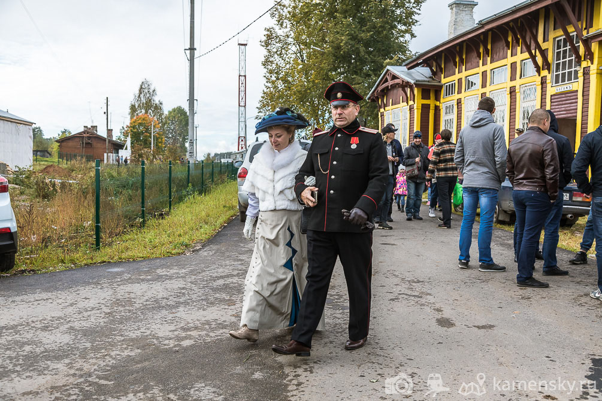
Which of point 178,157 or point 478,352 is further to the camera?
point 178,157

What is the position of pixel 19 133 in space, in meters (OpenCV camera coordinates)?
(-20.28, -4.85, 41.75)

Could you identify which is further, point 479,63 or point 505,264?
point 479,63

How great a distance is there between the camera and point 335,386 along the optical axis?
367cm

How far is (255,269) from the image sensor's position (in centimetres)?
446

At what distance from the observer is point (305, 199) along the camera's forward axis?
423cm

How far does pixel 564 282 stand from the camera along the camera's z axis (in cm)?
666

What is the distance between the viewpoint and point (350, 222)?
13.5 feet

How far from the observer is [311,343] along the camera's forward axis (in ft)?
13.9

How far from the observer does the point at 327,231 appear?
4.18m

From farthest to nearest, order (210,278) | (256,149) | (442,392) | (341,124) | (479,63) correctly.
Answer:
(479,63) → (256,149) → (210,278) → (341,124) → (442,392)

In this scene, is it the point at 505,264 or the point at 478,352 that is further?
the point at 505,264

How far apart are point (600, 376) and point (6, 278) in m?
6.56

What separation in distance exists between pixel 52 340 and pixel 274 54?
42.4 metres

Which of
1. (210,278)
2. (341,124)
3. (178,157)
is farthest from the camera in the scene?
(178,157)

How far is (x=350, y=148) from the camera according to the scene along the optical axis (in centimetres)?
423

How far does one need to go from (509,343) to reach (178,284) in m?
3.77

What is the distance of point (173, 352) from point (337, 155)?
192cm

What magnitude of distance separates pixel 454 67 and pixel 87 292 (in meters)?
20.0

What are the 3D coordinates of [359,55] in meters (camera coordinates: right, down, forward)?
(3.73, -9.33, 37.25)

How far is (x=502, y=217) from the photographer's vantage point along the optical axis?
1179 cm

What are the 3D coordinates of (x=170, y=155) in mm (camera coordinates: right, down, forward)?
(-6963, -2411, 30906)

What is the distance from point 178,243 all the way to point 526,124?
12.2 meters
